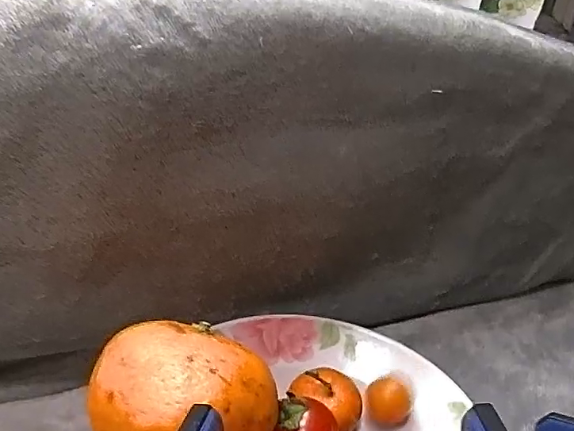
Grasp planning: width of the tiny orange fruit? Reply in plain English. About 2.4 centimeters.
Can you see whether the red tomato or the flowered plate is farther from the camera? Reply in plain English. The more distant is the flowered plate.
Need to know the nearer one: the thick grey cushion or the tiny orange fruit. Reply in plain English. The thick grey cushion is closer.
